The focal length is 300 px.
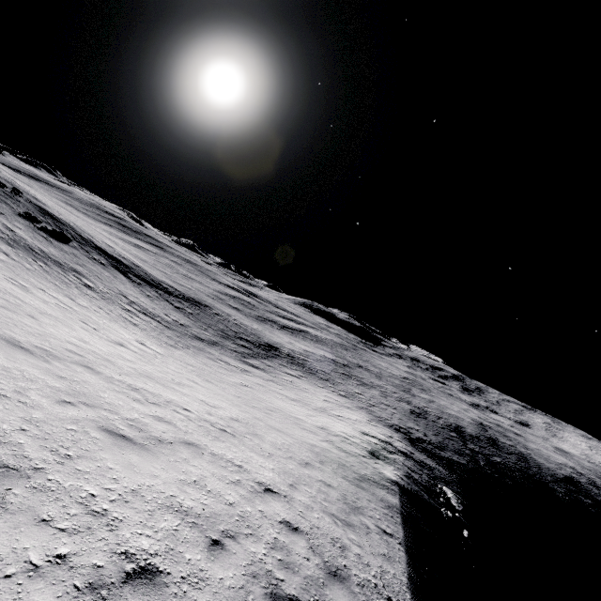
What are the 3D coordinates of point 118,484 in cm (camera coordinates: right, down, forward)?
(-275, 278, 455)

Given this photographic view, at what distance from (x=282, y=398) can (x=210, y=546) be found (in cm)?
1893

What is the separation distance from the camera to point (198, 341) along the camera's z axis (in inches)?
1162

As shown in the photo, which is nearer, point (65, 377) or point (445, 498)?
point (65, 377)

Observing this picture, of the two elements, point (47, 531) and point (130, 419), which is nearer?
point (47, 531)

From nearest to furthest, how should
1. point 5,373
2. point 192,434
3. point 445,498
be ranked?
point 5,373 → point 192,434 → point 445,498

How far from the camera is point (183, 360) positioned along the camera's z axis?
19984 mm

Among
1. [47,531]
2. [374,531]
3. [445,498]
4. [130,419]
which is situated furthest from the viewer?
[445,498]

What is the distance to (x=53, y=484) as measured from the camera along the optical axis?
3.88 meters

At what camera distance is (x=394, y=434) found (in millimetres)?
30609

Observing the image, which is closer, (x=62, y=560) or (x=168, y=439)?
(x=62, y=560)

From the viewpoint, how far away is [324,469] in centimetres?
1149

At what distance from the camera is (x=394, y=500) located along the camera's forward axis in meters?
13.2

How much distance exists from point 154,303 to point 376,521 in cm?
3080

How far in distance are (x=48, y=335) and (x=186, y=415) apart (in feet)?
17.2

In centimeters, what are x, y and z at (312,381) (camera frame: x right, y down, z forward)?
(141, 973, 3600)

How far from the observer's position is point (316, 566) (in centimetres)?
559

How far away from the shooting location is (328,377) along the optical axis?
4181cm

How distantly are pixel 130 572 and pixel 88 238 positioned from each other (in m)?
45.5

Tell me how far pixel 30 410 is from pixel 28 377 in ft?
5.17

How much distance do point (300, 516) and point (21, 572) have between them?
18.3ft

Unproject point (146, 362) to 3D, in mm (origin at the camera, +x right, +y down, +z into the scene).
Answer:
(-7060, 2811, 13734)

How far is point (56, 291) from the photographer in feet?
57.9
